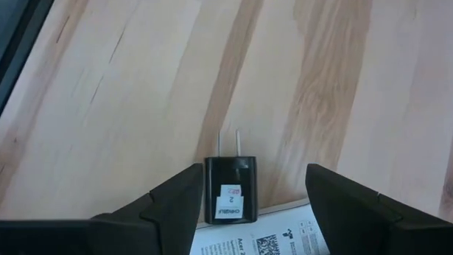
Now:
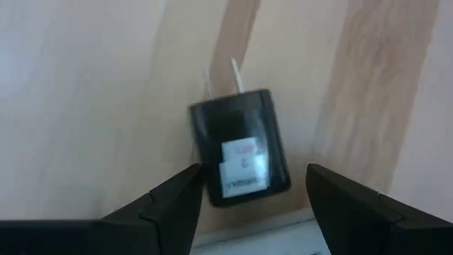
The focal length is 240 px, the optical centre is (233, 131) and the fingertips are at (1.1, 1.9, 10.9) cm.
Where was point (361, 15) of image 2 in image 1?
[309, 77]
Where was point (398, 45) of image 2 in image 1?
[333, 97]
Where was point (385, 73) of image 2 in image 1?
[324, 117]
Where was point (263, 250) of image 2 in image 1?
[237, 232]
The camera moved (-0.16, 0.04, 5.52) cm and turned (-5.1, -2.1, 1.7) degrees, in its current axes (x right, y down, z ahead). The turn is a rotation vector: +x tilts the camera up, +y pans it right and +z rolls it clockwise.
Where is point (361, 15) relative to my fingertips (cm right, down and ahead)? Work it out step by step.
In image 1: (309, 77)
Lens distortion: small
Corrected for the turn = (309, 77) rotated by (5.1, 2.1, -1.7) degrees = (319, 51)
Shift in x = 319 - 361 = -42 px
Pixels from centre = 319 - 233 = 86 px
Depth = (focal length * move right - pixels from centre * move ahead) / shift = (240 * (-0.16) - 86 * 5.52) / (-42) = (-38.4 - 474.72) / (-42) = -513.12 / (-42) = 12.2 cm
Right of the camera = (x - centre x) * depth / focal length = (361 - 233) * 12.2 / 240 = 6.5 cm
Down from the camera = (y - centre y) * depth / focal length = (15 - 131) * 12.2 / 240 = -5.9 cm
From the fingertips = (right, down, depth) - fingertips = (6.5, -5.9, 12.2) - (1.1, 1.9, 10.9) = (5.4, -7.8, 1.3) cm
Between the fingers? no
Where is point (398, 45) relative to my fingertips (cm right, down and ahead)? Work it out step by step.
In image 1: (333, 97)
Lens distortion: small
Corrected for the turn = (333, 97) rotated by (5.1, 2.1, -1.7) degrees = (344, 71)
Shift in x = 344 - 398 = -54 px
Pixels from centre = 344 - 233 = 111 px
Depth = (focal length * move right - pixels from centre * move ahead) / shift = (240 * (-0.16) - 111 * 5.52) / (-54) = (-38.4 - 612.72) / (-54) = -651.12 / (-54) = 12.1 cm
Right of the camera = (x - centre x) * depth / focal length = (398 - 233) * 12.1 / 240 = 8.3 cm
Down from the camera = (y - centre y) * depth / focal length = (45 - 131) * 12.1 / 240 = -4.3 cm
From the fingertips = (right, down, depth) - fingertips = (8.3, -4.3, 12.1) - (1.1, 1.9, 10.9) = (7.2, -6.2, 1.2) cm
Between the fingers? no
